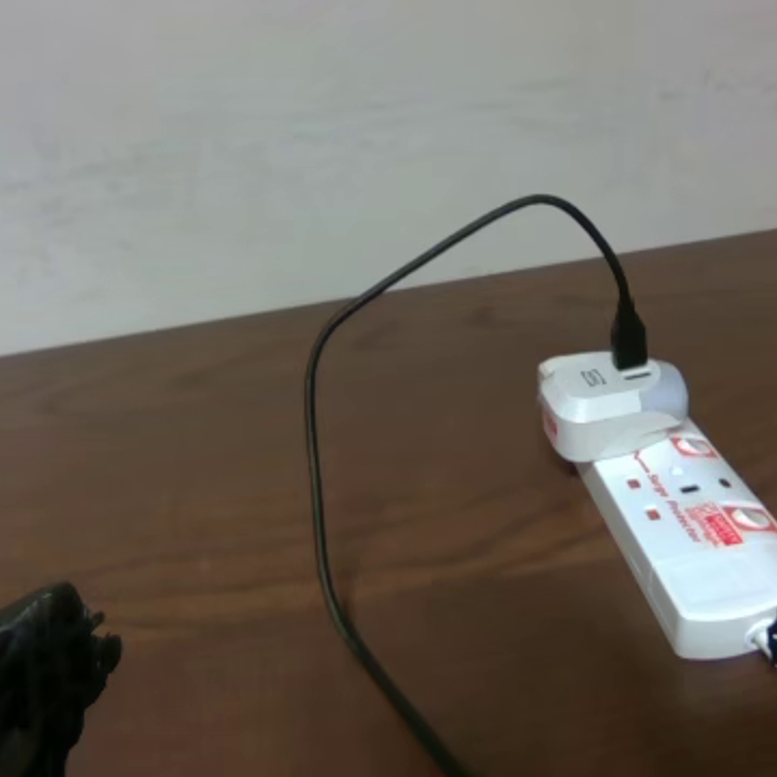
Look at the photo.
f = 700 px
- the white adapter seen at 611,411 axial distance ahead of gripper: 23 cm.
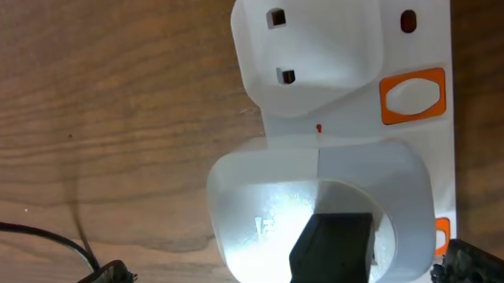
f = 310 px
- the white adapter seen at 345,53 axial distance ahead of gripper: 3 cm.
